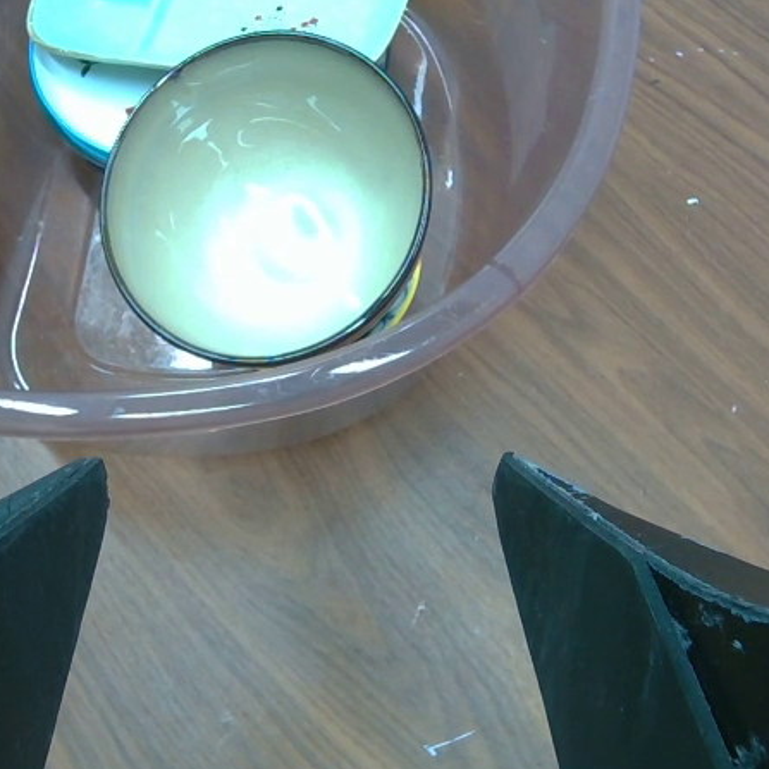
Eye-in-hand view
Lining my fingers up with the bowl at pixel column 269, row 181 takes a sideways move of 14 mm left.
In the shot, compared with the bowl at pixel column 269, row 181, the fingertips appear lower.
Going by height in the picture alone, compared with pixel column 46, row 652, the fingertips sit higher.
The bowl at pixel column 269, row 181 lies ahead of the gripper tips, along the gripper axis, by 176 mm.
